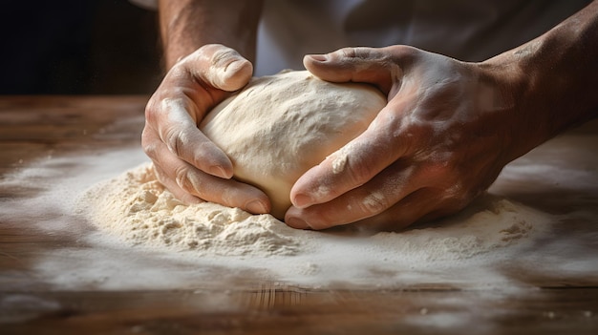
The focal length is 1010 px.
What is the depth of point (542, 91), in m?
0.79
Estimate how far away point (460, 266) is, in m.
0.69
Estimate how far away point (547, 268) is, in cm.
68.4
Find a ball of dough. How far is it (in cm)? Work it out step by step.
Position in the image: (288, 128)
Endpoints: (224, 151), (381, 94)
Size in the image = sqrt((381 - 224)^2 + (151 - 94)^2) = 167 px
Real size: about 12.5 cm
Depth = focal length * real size / size in the image = 1010 * 12.5 / 167 = 75.6 cm
